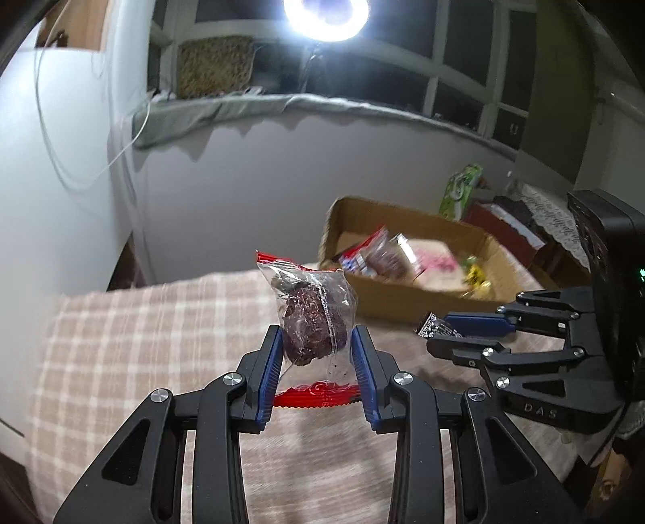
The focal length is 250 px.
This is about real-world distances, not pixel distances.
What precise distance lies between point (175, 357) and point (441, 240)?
1.280 feet

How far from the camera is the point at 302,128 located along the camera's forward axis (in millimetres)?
568

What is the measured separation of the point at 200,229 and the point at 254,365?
2.165 ft

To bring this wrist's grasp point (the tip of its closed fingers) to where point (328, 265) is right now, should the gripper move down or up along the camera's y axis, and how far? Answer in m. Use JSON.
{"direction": "up", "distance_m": 0.037}

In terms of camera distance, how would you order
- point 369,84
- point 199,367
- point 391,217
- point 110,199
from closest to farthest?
point 199,367
point 391,217
point 110,199
point 369,84

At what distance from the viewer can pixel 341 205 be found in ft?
1.162

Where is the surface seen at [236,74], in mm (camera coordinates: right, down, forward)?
(-389, -919, 867)

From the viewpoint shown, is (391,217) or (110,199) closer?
(391,217)

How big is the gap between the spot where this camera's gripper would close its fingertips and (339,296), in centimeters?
2.3

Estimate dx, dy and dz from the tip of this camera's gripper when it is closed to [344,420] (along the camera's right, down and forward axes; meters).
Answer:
(0.022, 0.091, 0.046)

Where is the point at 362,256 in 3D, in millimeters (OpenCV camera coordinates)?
(47, -13, 261)

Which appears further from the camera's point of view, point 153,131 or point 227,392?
point 153,131

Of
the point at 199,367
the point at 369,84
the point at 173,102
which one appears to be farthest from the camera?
the point at 369,84

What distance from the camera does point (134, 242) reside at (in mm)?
585

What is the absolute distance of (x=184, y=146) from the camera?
494 millimetres

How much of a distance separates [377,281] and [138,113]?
0.642 metres

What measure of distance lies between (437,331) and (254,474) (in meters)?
0.174

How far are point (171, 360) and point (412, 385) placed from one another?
216mm

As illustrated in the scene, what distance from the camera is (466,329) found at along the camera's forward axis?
0.161 meters

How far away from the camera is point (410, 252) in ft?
0.974

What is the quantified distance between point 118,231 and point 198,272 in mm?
307

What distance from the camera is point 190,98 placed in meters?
0.825

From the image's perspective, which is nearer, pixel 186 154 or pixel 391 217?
pixel 391 217

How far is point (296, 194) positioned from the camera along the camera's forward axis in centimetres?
68.3

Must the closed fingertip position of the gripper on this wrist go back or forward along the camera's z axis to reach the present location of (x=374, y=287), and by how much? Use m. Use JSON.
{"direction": "forward", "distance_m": 0.098}

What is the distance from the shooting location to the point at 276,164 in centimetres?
60.8

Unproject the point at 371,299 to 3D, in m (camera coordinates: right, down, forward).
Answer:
(0.053, 0.031, 0.241)
